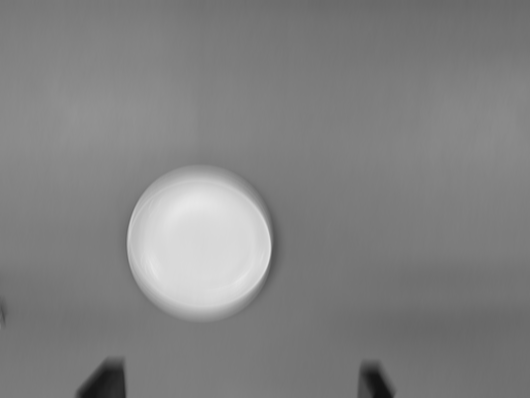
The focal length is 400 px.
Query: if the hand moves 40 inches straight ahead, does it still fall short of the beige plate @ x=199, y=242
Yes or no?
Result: No
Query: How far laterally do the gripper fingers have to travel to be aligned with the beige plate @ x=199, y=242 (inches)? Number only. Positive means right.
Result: -3.5
